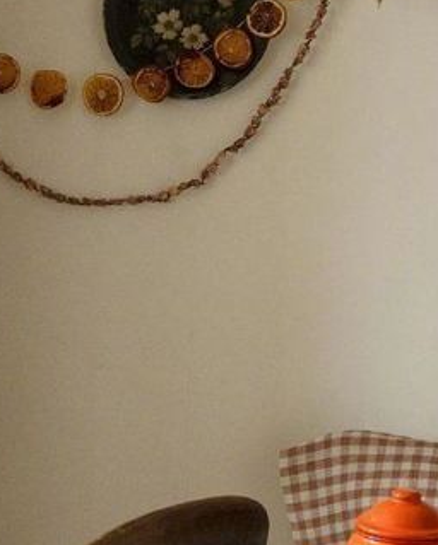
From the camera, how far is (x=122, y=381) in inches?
103

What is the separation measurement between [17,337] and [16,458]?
0.70 ft

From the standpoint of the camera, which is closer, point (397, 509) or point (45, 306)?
point (397, 509)

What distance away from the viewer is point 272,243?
2.59 metres

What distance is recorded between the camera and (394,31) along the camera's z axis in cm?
256

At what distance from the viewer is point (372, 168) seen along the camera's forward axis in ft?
8.45

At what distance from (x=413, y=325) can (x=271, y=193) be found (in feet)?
1.11

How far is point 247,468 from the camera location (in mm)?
2605

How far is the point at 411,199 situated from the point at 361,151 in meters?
0.12

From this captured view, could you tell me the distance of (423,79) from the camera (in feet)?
8.40

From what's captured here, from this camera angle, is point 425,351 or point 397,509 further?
point 425,351

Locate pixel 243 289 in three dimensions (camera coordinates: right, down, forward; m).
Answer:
(0.04, 0.03, 2.60)

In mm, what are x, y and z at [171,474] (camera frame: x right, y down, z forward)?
(-82, 355, 2618)

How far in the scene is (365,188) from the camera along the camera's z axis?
258 cm

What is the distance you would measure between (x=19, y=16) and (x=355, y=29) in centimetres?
58

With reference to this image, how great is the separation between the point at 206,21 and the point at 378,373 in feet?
2.24

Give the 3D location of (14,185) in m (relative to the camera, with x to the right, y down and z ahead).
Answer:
(-0.35, -0.15, 2.60)

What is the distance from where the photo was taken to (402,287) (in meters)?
2.58

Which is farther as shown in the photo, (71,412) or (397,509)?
(71,412)

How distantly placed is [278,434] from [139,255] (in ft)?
1.30

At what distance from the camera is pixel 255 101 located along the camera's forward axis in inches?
101
